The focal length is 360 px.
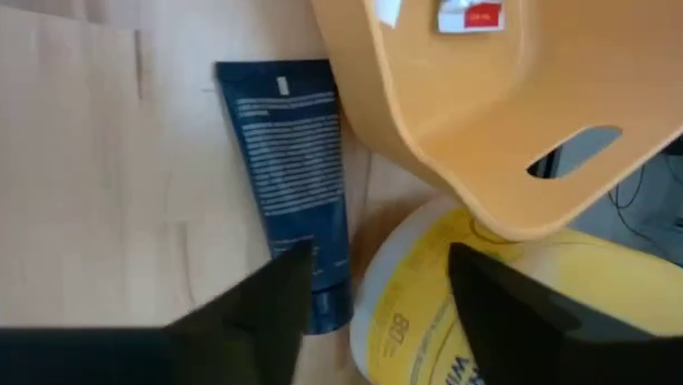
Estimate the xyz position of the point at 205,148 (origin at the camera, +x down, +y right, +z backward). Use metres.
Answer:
(-0.016, -0.048, -0.129)

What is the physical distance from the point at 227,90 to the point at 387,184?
83mm

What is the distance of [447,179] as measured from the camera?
0.091m

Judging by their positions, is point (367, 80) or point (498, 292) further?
point (367, 80)

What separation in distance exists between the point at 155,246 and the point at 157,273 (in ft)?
0.034

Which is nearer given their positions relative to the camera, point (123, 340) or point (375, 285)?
point (123, 340)

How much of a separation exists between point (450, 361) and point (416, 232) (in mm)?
46

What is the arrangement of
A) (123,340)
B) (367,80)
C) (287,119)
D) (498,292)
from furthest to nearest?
(287,119) > (367,80) > (498,292) > (123,340)

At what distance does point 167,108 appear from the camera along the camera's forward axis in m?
0.121

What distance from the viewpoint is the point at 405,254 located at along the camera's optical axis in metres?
0.135

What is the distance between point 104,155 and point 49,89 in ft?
0.075

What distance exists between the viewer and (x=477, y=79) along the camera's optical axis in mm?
176

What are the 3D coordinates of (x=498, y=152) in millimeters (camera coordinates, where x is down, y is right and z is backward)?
(-16, 63, -142)

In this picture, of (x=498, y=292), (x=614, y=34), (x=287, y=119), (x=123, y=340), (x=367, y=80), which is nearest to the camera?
(x=123, y=340)

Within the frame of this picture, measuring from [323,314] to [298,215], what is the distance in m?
0.039

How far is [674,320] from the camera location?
0.276 feet

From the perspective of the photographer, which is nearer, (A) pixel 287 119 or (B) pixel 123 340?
(B) pixel 123 340

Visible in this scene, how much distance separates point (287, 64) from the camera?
0.132 m

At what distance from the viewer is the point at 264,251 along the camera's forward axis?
14.9 centimetres

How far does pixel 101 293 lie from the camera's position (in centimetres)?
12.4

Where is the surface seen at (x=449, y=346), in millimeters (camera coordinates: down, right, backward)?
(48, 33, -110)

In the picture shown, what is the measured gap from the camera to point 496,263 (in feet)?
0.290
